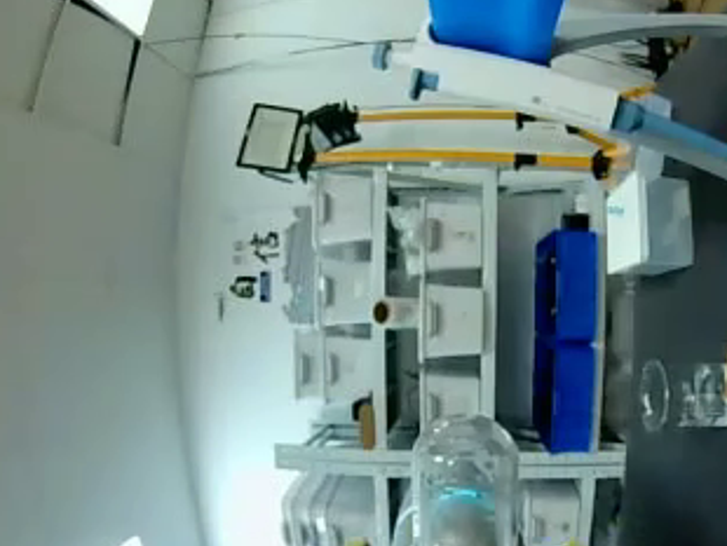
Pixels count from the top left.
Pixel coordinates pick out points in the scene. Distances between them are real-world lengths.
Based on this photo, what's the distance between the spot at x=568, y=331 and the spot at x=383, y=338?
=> 689 mm or so.
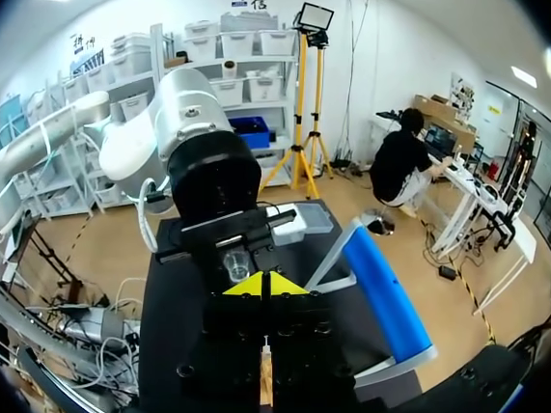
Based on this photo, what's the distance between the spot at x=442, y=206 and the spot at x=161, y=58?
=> 3471 mm or so.
